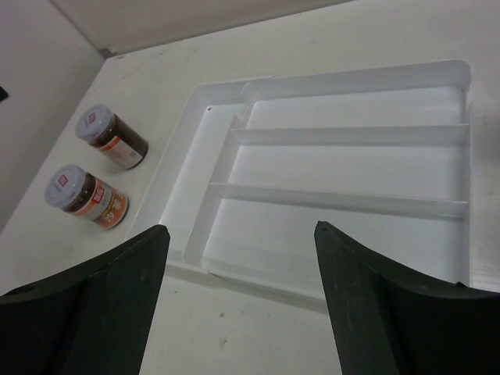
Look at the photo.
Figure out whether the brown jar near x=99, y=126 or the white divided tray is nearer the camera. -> white divided tray
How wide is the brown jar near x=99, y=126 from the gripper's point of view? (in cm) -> 5.6
